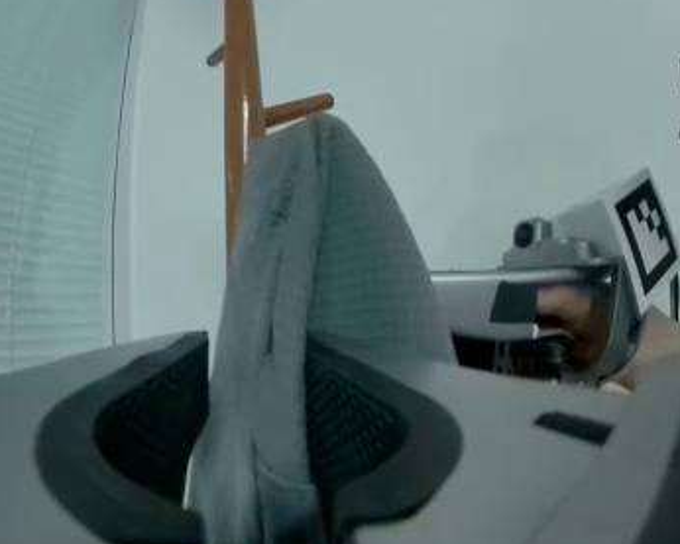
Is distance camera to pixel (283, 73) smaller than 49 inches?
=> yes
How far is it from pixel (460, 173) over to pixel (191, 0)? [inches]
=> 35.9 inches
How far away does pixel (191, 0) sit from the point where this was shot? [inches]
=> 22.7 inches
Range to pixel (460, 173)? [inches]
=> 18.6 inches
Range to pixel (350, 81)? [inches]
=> 20.8 inches
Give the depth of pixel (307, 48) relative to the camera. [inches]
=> 21.9 inches
